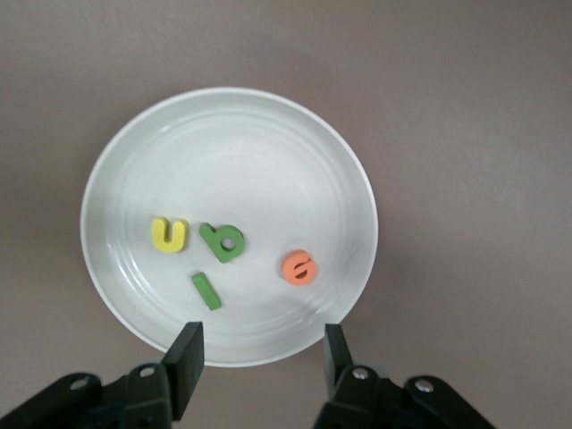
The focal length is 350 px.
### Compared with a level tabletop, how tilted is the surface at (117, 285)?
38 degrees.

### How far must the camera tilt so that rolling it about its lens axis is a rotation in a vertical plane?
75 degrees.

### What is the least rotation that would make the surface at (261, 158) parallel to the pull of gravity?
84 degrees.

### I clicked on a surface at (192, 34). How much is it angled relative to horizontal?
0 degrees.

